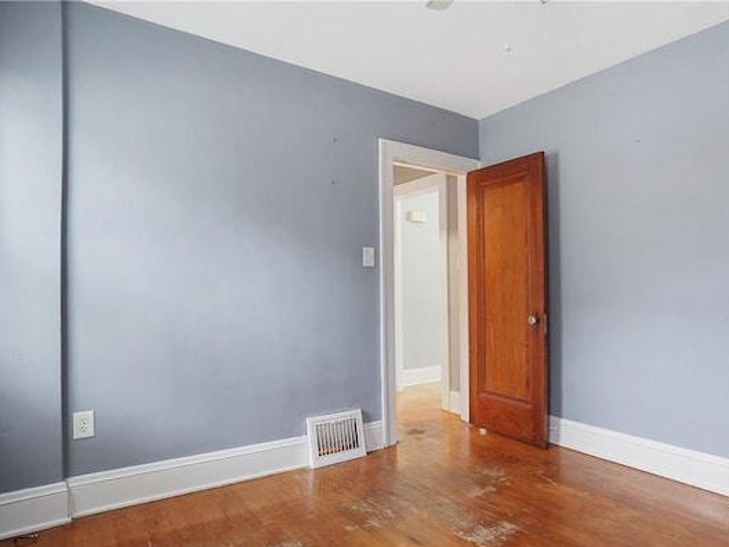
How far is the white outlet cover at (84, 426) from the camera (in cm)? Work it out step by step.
Edges: (83, 410), (83, 439)
Actual size ≈ 14.1 cm
Size in pixels = 439 - 410 = 29 px
Focal length ≈ 480 px
Depth = focal length · actual size / size in pixels = 480 · 14.1 / 29 = 233.4 cm
